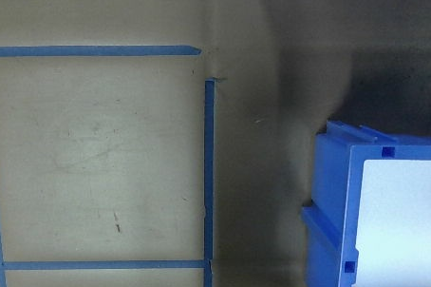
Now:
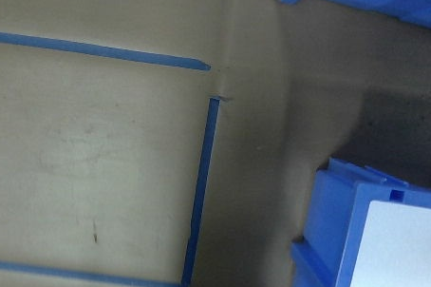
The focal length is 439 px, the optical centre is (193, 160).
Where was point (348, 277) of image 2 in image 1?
[353, 235]
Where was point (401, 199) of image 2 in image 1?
[392, 154]
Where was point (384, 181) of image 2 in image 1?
[375, 139]
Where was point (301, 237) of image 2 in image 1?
[310, 200]
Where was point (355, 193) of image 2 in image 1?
[349, 155]
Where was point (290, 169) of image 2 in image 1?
[291, 137]
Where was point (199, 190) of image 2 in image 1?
[207, 169]
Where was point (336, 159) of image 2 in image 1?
[332, 121]
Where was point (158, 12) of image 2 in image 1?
[143, 6]
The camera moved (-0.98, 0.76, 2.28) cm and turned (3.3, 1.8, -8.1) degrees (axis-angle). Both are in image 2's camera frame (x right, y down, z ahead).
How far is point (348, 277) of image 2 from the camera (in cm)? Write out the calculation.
Same point in image 1: (353, 235)
Lens distortion: small
Corrected for the turn = (353, 235) rotated by (-3.3, -1.8, 8.1) degrees = (326, 281)
Disparity in x = 326 − 348 = -22 px
Pixels from centre = 326 − 193 = 133 px
Depth = (focal length × move right − pixels from centre × move ahead) / disparity = (439 × (-0.98) − 133 × 2.28) / (-22) = (-430.22 − 303.24) / (-22) = -733.46 / (-22) = 33.3 cm
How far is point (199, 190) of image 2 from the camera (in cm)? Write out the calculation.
Same point in image 1: (207, 169)
Lens distortion: small
Corrected for the turn = (207, 169) rotated by (-3.3, -1.8, 8.1) degrees = (190, 195)
Disparity in x = 190 − 199 = -9 px, too small to triangulate
Depth by eye ≈ 45.7 cm
